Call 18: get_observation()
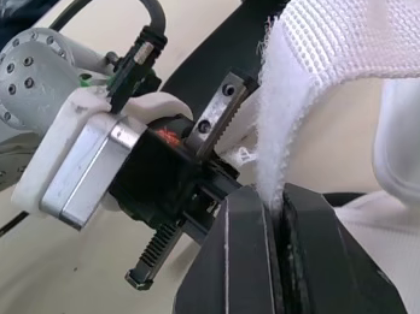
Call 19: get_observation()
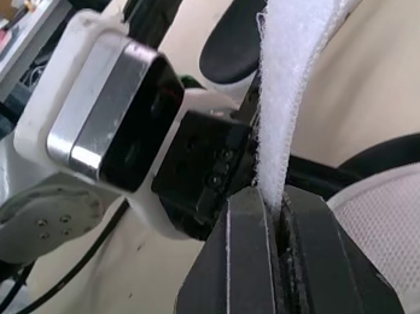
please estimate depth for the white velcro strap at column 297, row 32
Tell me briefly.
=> About 7.8cm.
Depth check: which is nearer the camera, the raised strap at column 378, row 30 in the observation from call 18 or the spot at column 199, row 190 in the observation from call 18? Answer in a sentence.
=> The raised strap at column 378, row 30 in the observation from call 18 is closest.
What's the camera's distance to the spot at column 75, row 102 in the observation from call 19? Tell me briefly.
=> Somewhere near 13.8cm.
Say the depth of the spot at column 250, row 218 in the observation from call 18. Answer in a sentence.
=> It's 7.9cm away.
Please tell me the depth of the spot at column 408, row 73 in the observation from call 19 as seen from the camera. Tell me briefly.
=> About 20.5cm from the camera.
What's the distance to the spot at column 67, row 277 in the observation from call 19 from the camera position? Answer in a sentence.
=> Its depth is about 33.5cm.
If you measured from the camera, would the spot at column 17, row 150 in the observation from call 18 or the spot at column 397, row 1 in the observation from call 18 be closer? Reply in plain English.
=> Looks like the spot at column 397, row 1 in the observation from call 18.
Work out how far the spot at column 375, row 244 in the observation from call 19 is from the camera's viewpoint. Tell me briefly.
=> 10.6cm or so.
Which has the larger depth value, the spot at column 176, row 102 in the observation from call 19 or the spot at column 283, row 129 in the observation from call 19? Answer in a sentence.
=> That's the spot at column 176, row 102 in the observation from call 19.
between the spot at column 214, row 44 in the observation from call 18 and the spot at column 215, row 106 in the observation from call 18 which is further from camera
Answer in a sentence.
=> It's the spot at column 214, row 44 in the observation from call 18.
